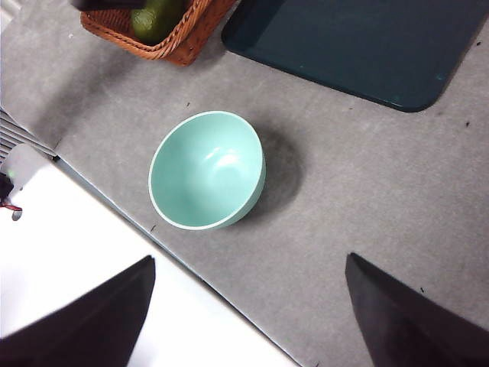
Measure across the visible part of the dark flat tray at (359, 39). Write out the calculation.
Real span ≈ 23.4 cm
Edges: (242, 56), (463, 56)
Span in pixels = 463 − 242 = 221 px
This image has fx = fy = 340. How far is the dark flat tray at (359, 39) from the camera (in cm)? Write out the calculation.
Distance from the camera = focal length × real span / span in pixels = 340 × 23.4 / 221 = 36.0 cm
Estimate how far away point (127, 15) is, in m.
0.51
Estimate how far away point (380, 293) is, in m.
0.10
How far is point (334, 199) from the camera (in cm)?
32.6
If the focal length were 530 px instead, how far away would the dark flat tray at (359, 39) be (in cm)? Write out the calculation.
Distance from the camera = focal length × real span / span in pixels = 530 × 23.4 / 221 = 56.1 cm
